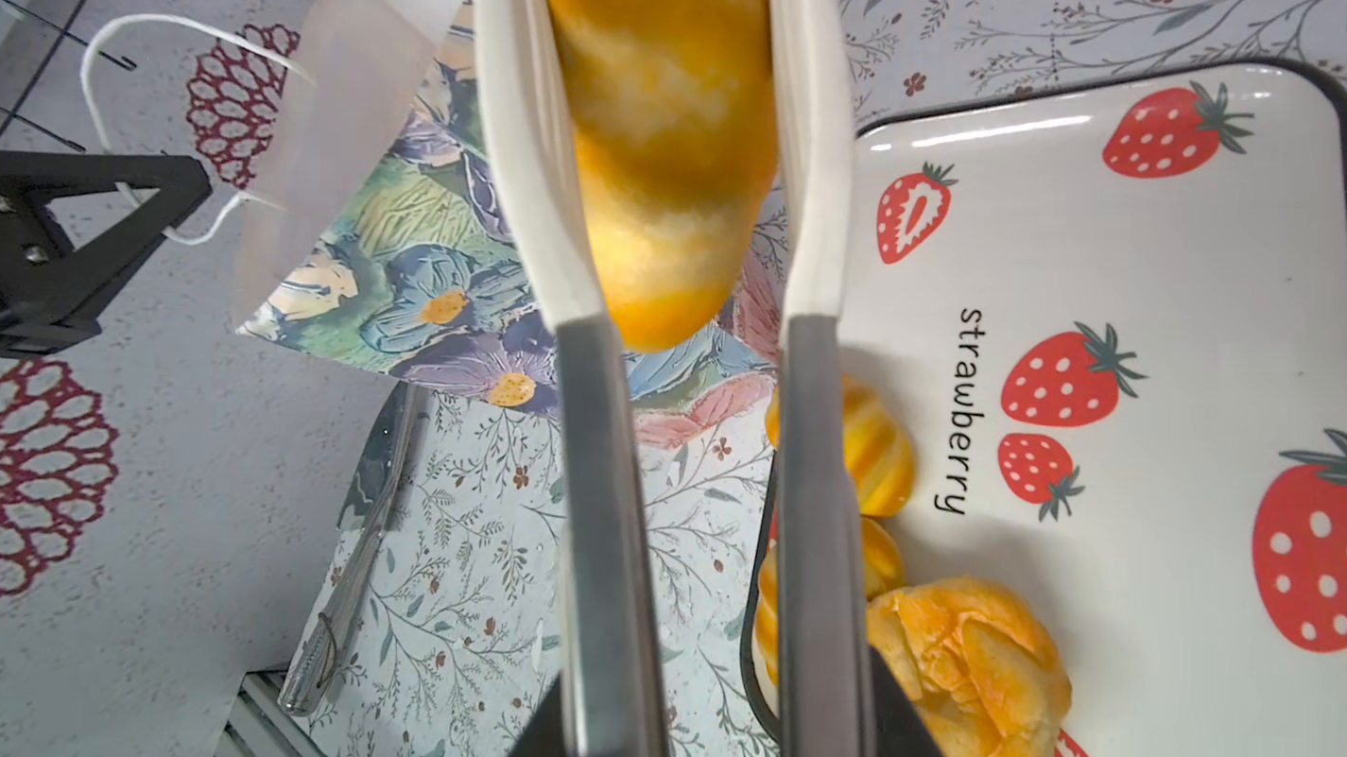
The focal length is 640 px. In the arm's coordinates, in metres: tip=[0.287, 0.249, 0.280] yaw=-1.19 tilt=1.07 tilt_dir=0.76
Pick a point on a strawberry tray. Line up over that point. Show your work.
Strawberry tray: pixel (1203, 355)
Where the gripper would land: (1023, 675)
Offset right in the picture: about 0.097 m
Offset up in the picture: about 0.124 m
Picture right, in the arm's axes = (cos(yaw), sin(yaw)) = (cos(-1.19), sin(-1.19)) = (0.372, -0.928)
Picture up, in the arm's axes = (-sin(yaw), cos(yaw)) = (0.928, 0.372)
Move = offset right * picture right + offset up * picture up = 0.097 * (0.372, -0.928) + 0.124 * (0.928, 0.372) = (0.151, -0.044) m
Goal = tip + move = (0.287, 0.249) + (0.151, -0.044) = (0.438, 0.205) m
Distance to move = sqrt(0.151^2 + (-0.044)^2) = 0.157 m
Lined up before the move (within 0.02 m)? 0.157 >= 0.02, so no
